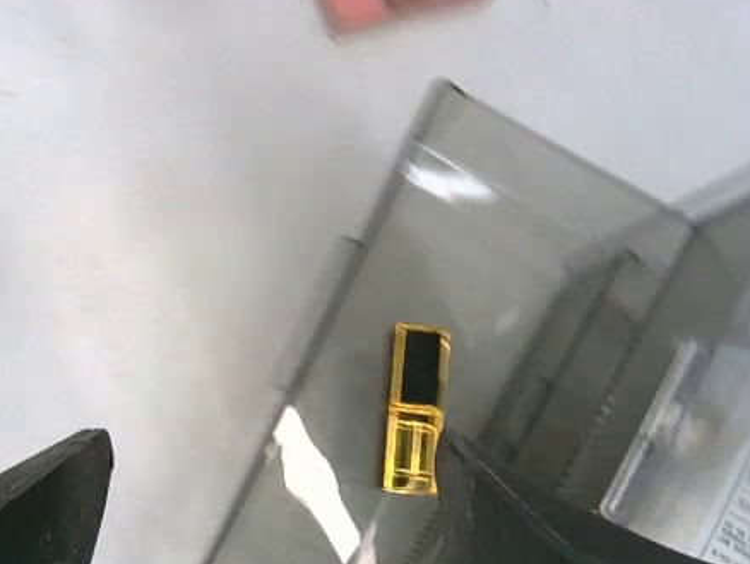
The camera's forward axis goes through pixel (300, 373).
<question>To reach the black-and-gold lipstick, what x, y, z offset in cm should be added to the fingertip position? Axes are the camera's: x right, y up, z backward.</question>
<answer>[5.6, 0.3, -14.2]</answer>
